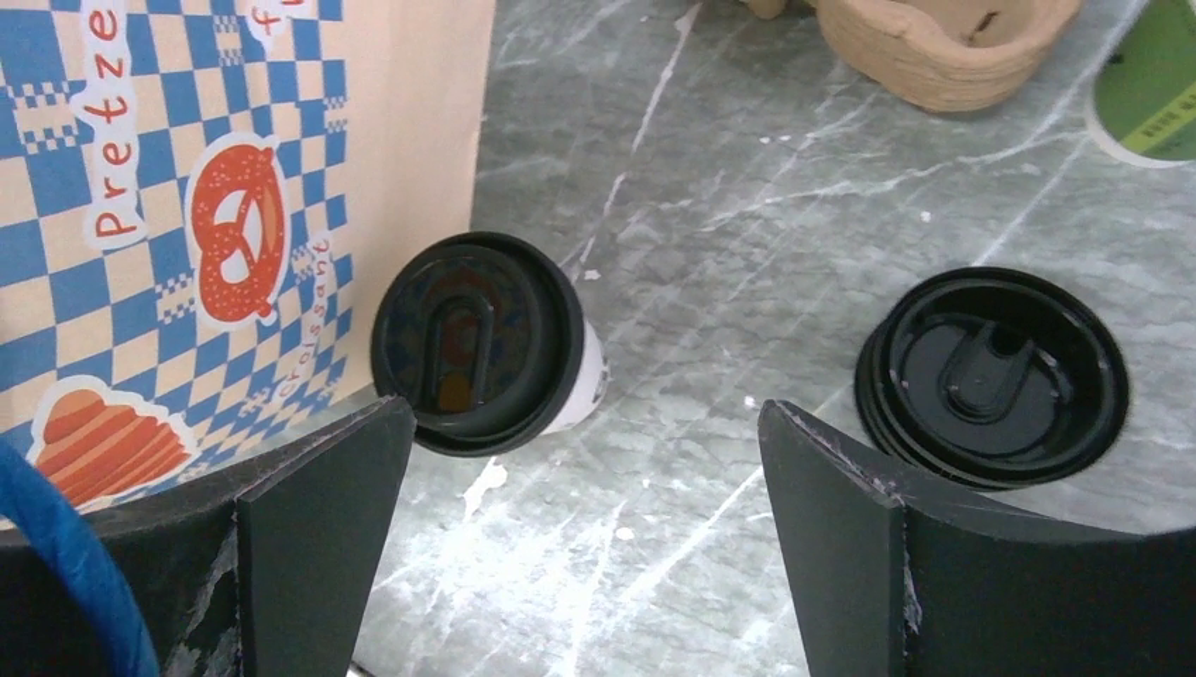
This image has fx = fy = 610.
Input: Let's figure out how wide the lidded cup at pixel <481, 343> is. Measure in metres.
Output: 0.085 metres
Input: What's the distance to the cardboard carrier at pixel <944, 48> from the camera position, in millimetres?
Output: 252 millimetres
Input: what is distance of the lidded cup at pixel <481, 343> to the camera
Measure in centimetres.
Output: 22.4 centimetres
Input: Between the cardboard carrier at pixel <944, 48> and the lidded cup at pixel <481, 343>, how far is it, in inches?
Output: 8.8 inches
